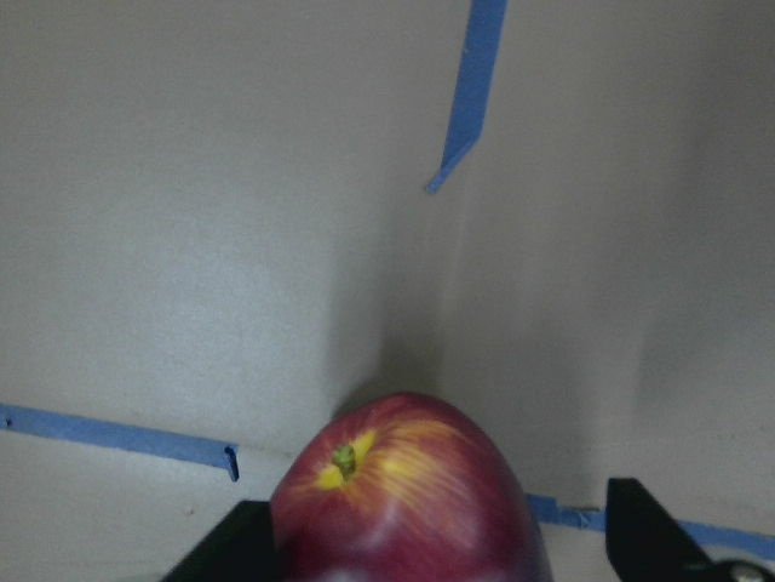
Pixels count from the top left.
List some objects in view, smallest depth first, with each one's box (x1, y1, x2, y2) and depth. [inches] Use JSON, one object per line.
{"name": "blue tape strip", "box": [426, 0, 507, 193], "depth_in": 6.3}
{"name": "blue tape strip", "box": [528, 495, 775, 560], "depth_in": 7.5}
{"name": "blue tape strip", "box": [0, 403, 239, 481], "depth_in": 7.6}

